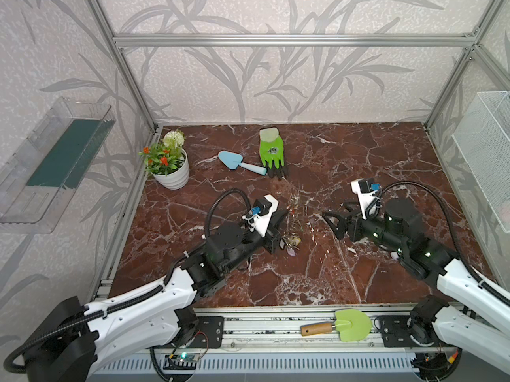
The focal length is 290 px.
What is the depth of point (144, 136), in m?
1.230
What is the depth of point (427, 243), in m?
0.599
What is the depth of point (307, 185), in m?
1.044
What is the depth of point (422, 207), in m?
0.981
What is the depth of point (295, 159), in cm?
111.9
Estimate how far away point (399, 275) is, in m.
0.851
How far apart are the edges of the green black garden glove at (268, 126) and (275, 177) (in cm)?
23.4
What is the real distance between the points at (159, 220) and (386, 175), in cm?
80.7
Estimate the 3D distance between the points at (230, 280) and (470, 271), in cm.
59.9
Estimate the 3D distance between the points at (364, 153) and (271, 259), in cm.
54.6
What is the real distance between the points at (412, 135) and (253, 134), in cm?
65.7
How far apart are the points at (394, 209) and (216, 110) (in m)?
0.849
